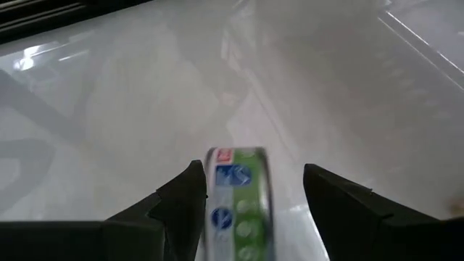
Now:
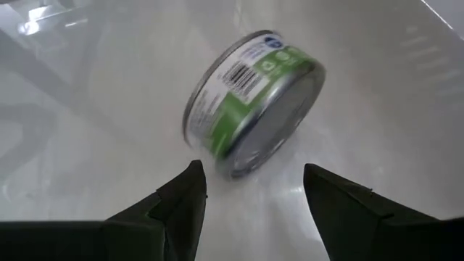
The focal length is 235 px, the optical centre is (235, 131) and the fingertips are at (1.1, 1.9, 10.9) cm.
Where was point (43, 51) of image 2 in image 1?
[37, 84]
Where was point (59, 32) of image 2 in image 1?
[54, 67]
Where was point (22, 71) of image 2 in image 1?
[19, 104]
